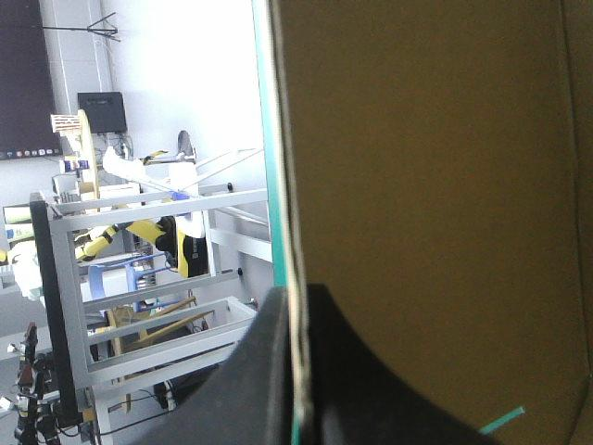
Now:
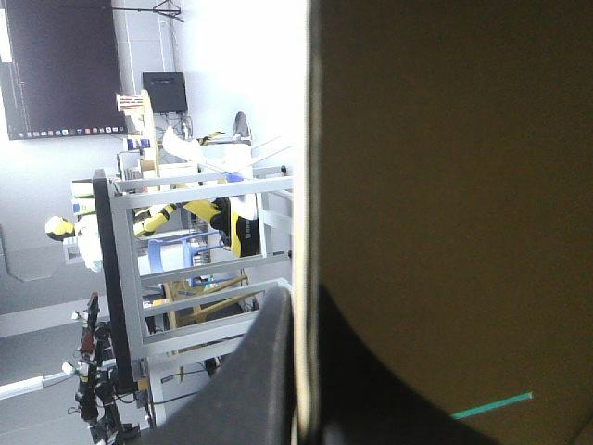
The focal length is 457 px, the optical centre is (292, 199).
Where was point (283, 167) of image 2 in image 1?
[229, 184]
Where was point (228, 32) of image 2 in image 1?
[168, 52]
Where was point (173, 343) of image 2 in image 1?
[119, 369]
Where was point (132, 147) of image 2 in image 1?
[70, 169]
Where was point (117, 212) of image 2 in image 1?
[56, 236]
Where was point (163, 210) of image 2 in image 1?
[104, 233]
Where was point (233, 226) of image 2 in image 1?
[179, 246]
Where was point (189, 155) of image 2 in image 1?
[131, 174]
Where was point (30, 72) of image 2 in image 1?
out of view
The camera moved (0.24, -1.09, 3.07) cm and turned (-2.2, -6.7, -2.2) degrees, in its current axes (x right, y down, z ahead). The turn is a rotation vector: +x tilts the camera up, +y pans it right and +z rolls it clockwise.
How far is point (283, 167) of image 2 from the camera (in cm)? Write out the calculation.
Match in image 1: (229, 184)
Lens distortion: small
Corrected for the turn = (229, 184) rotated by (2.2, 6.7, 2.2) degrees = (284, 165)
Parallax in y = 165 − 167 = -2 px, too small to triangulate
Depth by eye ≈ 302.1 cm
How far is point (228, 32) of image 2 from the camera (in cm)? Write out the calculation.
Match in image 1: (168, 52)
Lens distortion: small
Corrected for the turn = (168, 52) rotated by (2.2, 6.7, 2.2) degrees = (229, 33)
Parallax in x = 229 − 228 = 1 px, too small to triangulate
Depth by eye ≈ 376.0 cm
